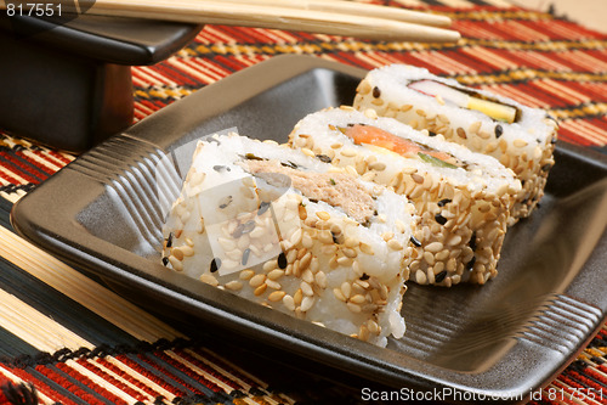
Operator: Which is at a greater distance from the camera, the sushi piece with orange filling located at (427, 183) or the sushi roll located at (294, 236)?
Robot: sushi piece with orange filling
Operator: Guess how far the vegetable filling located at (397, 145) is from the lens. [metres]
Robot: 0.274
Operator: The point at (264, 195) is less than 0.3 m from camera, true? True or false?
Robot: true
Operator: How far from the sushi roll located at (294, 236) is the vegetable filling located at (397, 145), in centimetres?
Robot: 5.2
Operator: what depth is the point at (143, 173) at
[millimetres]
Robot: 242
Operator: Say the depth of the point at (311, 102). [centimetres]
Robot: 30.0
